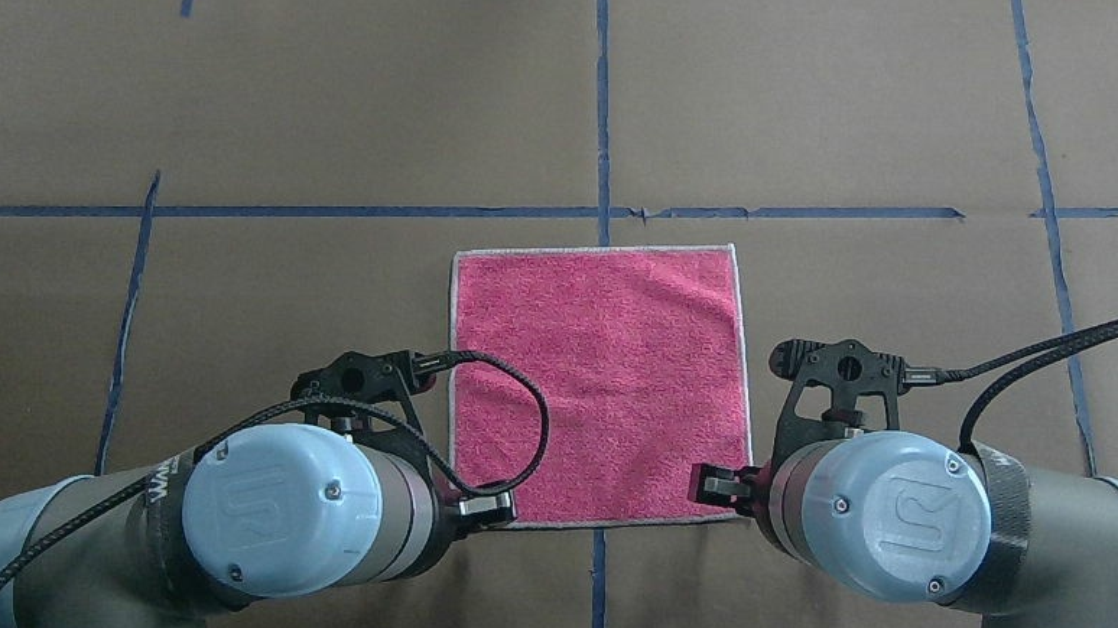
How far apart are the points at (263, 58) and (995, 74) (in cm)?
68.7
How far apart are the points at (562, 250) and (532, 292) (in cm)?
4.8
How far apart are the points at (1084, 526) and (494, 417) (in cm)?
47.9
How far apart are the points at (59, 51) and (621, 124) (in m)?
0.53
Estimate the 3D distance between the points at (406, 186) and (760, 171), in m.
0.32
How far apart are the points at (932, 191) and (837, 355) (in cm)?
35.3
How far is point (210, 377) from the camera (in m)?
0.84
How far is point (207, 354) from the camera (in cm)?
85.1
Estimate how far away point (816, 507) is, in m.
0.48
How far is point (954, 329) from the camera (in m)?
0.86
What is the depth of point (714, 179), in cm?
90.6
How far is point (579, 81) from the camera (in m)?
0.94
